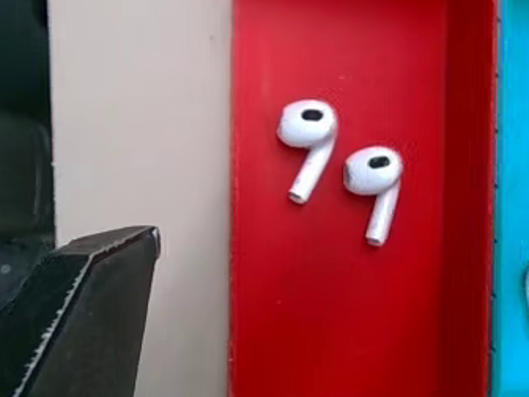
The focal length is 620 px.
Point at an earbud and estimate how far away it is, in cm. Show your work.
Pixel: (309, 123)
Edges: (307, 100), (307, 200)
Size in the image = 200 - 100 = 100 px
Physical size ≈ 3.0 cm
Depth = focal length · physical size / size in the image = 620 · 3.0 / 100 = 18.6 cm
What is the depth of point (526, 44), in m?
0.21
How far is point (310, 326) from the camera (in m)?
0.20
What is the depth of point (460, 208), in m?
0.19
